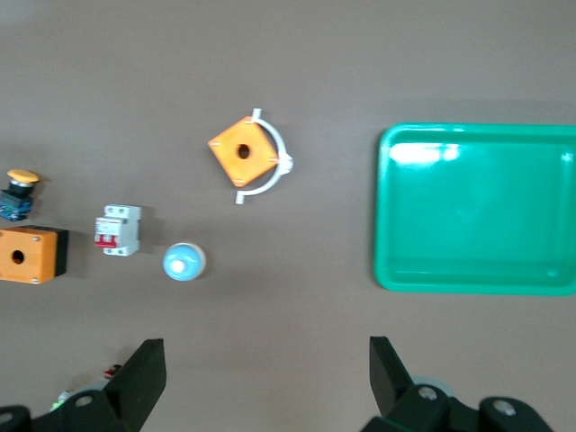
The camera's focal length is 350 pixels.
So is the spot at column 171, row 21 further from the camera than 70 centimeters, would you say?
no
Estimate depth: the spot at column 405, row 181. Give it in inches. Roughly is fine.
22 inches
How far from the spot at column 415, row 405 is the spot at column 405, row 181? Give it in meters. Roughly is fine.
0.50 meters
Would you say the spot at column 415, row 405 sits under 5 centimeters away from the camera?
no
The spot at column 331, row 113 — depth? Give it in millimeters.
551 millimeters
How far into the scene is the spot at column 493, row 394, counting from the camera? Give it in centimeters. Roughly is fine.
59 centimeters
